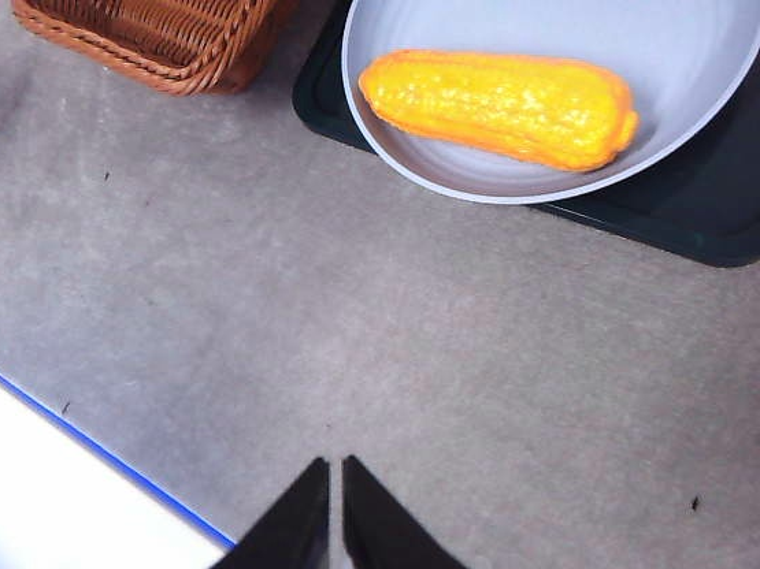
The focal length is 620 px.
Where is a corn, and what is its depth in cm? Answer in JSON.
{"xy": [563, 115], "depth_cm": 27.2}
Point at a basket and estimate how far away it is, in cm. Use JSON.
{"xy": [180, 47], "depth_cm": 41.6}
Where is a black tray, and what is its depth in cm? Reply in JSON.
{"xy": [692, 205], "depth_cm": 28.6}
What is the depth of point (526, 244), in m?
0.31
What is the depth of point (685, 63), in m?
0.30
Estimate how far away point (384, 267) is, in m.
0.34
